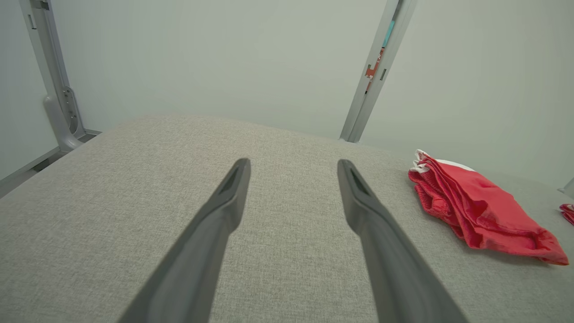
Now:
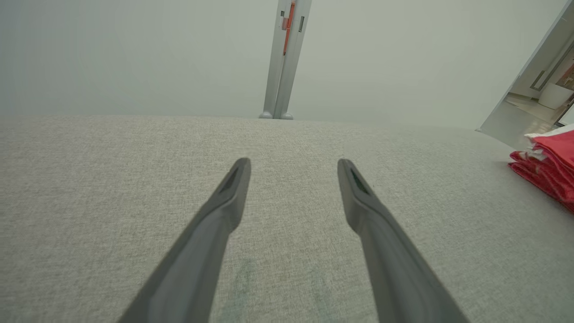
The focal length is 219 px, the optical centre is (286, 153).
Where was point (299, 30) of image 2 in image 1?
[381, 79]
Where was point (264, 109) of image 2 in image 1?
[340, 136]
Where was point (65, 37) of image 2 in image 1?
[220, 69]
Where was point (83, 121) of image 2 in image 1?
[244, 124]
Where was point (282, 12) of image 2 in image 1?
[369, 65]
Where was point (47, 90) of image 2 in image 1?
[199, 100]
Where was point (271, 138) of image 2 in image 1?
[353, 153]
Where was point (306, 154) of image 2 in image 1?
[378, 166]
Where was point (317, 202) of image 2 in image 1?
[383, 192]
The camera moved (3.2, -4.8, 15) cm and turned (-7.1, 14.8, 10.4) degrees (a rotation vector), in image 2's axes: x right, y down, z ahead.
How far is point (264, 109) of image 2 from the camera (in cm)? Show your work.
Same point in image 1: (340, 136)
Lens distortion: small
With the camera's turn undone = (340, 136) rotated by (7.1, -14.8, -10.4) degrees = (277, 105)
Shift in x = 277 - 264 = 13 px
Pixels from centre = 277 - 286 = -9 px
Depth = (focal length · move right - pixels from centre · move ahead) / shift = (219 · 3.2 - (-9) · 15) / 13 = (700.8 - (-135)) / 13 = 835.8 / 13 = 64.3 cm
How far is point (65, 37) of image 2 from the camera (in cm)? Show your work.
Same point in image 1: (220, 69)
Lens distortion: too large to triangulate
Depth ≈ 42.4 cm
